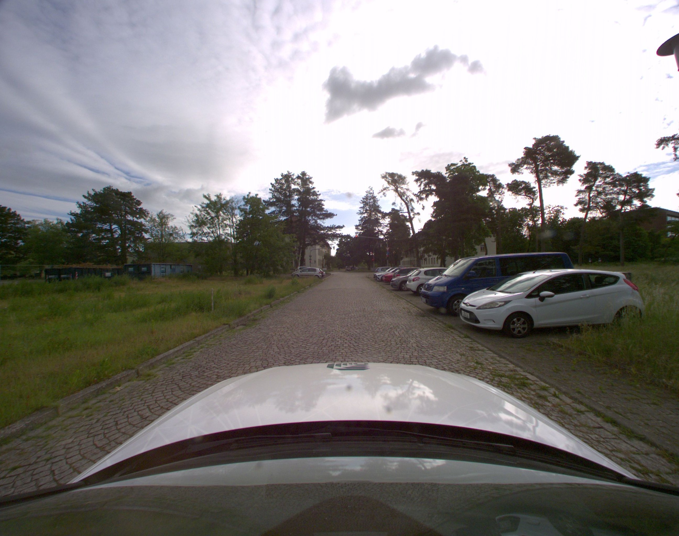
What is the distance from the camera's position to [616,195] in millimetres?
50667

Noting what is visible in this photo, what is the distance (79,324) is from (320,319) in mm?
5929

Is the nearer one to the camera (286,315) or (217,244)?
(286,315)

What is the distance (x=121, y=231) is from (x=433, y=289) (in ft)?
212

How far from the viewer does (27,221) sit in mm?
55608

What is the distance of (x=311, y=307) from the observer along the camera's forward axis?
377 inches

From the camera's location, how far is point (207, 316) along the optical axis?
7.26 meters

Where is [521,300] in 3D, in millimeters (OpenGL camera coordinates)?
(3986, -761, -5725)

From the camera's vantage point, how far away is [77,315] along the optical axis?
722 centimetres

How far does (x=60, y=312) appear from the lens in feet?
24.9

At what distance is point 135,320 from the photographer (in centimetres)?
647

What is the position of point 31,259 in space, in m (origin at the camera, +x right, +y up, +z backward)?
(-65.24, 1.52, -52.91)

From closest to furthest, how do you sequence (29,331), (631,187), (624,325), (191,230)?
(624,325)
(29,331)
(191,230)
(631,187)

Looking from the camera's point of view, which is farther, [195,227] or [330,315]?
[195,227]

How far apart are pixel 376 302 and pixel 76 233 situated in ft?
207

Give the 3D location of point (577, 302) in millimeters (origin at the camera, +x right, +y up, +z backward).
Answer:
(5247, -796, -5720)

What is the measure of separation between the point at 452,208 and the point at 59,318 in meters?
35.6

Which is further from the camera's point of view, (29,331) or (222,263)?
(222,263)

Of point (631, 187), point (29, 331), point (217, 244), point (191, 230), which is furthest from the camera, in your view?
point (631, 187)

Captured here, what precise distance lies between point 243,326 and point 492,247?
8778 centimetres

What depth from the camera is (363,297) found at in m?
12.5

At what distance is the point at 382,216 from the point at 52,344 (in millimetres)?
72114

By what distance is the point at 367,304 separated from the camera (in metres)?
10.1
